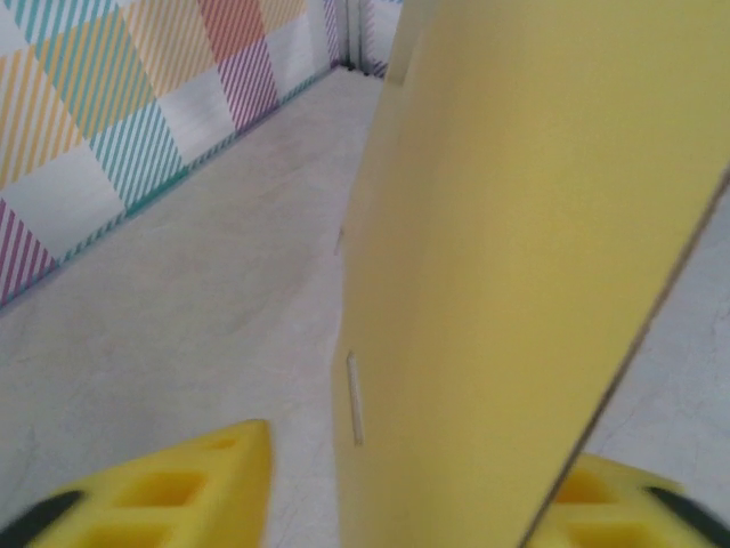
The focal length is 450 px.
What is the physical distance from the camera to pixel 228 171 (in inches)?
20.31

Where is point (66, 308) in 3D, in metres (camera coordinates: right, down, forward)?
(-0.261, 0.030, 0.397)

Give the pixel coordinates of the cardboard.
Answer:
[513,228]

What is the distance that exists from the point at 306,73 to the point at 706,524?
69.2 centimetres

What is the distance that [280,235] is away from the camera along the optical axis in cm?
44.8

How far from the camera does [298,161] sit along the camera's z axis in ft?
1.718

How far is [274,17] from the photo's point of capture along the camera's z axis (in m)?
0.563

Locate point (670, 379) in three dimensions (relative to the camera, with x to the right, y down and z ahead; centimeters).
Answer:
(23.9, 8.0, 33.9)

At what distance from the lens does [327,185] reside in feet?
1.624

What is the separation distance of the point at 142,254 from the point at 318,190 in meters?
0.191

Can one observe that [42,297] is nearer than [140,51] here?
Yes

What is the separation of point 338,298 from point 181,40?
32.4 centimetres

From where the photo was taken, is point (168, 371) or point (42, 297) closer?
point (168, 371)

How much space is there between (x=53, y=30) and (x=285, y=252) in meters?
0.265

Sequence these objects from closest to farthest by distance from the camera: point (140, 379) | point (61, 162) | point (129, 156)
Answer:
point (140, 379) → point (61, 162) → point (129, 156)

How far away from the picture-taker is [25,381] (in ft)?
1.156

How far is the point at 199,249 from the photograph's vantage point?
1.442ft

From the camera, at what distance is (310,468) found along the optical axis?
306 mm
